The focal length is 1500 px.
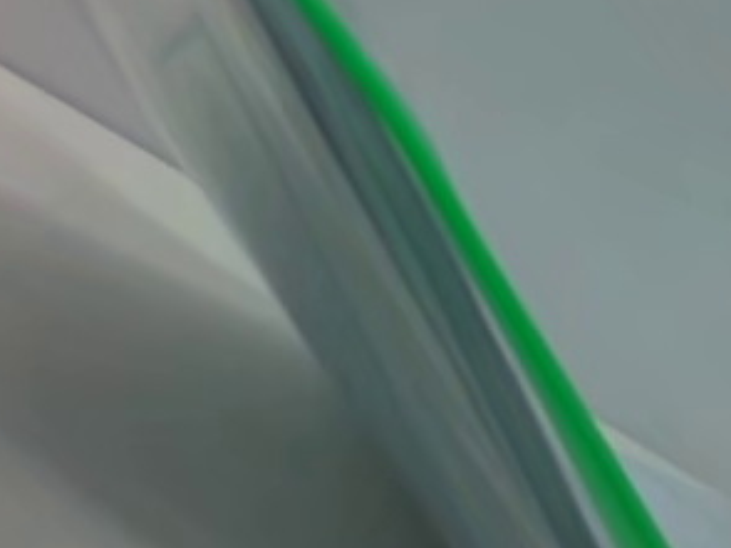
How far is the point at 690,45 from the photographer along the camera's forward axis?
0.41 m

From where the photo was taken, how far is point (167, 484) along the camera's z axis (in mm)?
329

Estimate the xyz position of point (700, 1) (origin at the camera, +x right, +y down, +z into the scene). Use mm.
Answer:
(91, -74, 402)

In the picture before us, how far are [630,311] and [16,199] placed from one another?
0.573 feet

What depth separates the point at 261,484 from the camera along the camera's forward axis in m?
0.34

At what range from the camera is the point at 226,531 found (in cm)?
32.2

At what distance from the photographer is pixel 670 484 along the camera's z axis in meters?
0.42

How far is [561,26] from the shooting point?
0.42m

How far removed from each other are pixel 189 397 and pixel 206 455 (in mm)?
23

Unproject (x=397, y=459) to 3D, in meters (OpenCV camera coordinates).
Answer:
(0.008, 0.045, 0.368)

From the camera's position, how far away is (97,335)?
37.3 centimetres

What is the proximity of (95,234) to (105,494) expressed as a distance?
0.390ft

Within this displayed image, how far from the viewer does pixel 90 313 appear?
381mm

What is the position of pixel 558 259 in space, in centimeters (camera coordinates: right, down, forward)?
(5.6, -0.4, 43.5)

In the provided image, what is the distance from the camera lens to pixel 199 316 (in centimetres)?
40.2

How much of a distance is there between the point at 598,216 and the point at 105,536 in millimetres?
184

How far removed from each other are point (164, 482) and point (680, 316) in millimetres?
164

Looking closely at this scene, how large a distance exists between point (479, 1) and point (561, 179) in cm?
5.7
